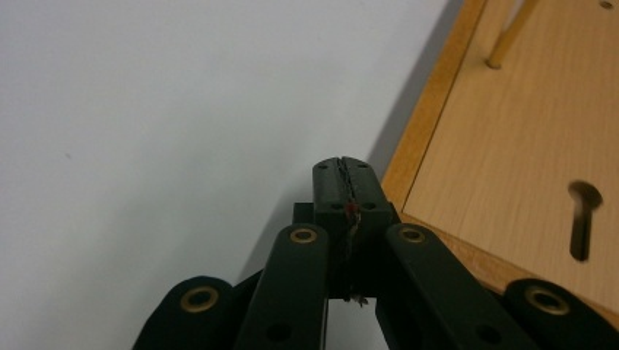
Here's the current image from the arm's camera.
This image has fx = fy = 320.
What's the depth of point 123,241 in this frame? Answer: Maybe 10.9 cm.
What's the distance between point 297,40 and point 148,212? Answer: About 10.7 cm, straight-line.
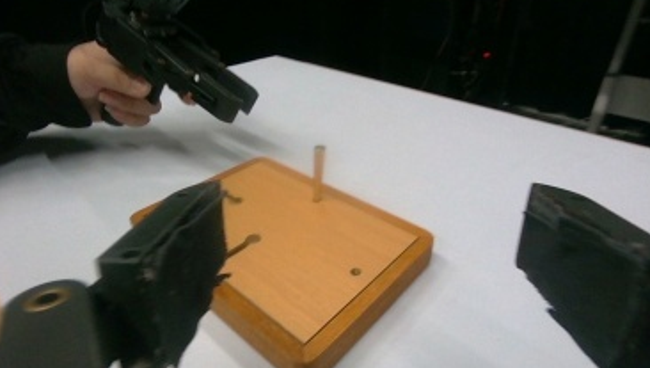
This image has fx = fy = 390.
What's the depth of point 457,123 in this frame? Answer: Maybe 45.4 cm.
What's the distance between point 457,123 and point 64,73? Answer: About 40.3 cm, straight-line.
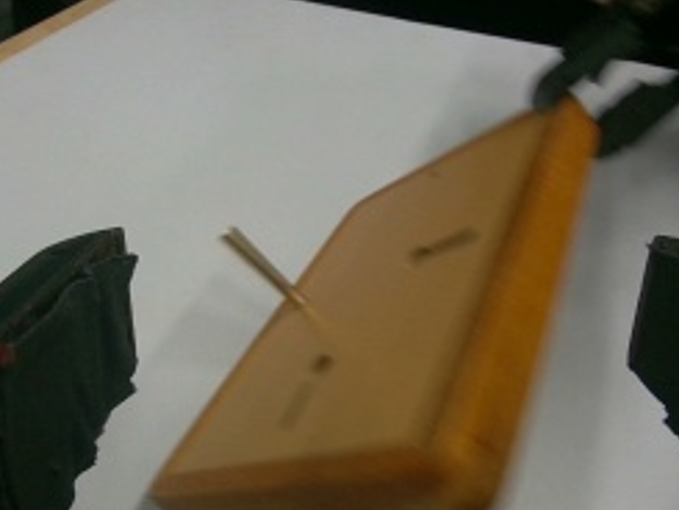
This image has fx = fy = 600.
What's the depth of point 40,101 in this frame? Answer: Maybe 38.6 cm.
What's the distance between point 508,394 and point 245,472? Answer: About 7.0 cm, straight-line.
